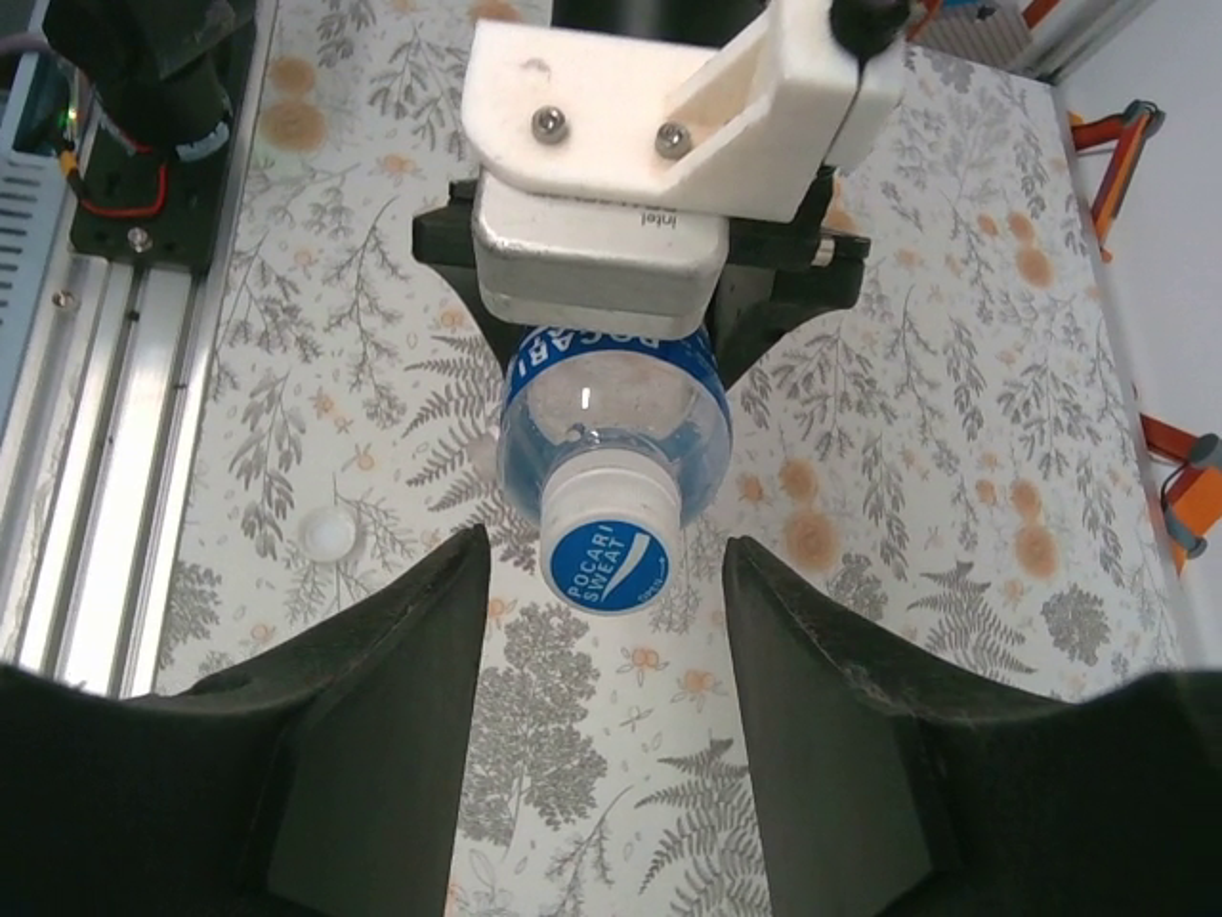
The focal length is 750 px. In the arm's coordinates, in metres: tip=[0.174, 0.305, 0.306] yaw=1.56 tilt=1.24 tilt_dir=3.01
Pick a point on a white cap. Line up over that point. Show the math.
White cap: at (611, 545)
Where the gripper would land: (598, 557)
Offset right in the picture ≈ 0.003 m
Offset up in the picture ≈ 0.002 m
Picture right, in the arm's axes = (cos(yaw), sin(yaw)) = (cos(1.56), sin(1.56)) = (0.011, 1.000)
Picture up, in the arm's axes = (-sin(yaw), cos(yaw)) = (-1.000, 0.011)
Move = offset right × picture right + offset up × picture up = 0.003 × (0.011, 1.000) + 0.002 × (-1.000, 0.011) = (-0.002, 0.003) m
Goal = tip + move = (0.174, 0.305) + (-0.002, 0.003) = (0.172, 0.308) m
Distance to move = √((-0.002)² + 0.003²) = 0.004 m
Lined up before moving (within 0.02 m)? 0.004 < 0.02, so yes
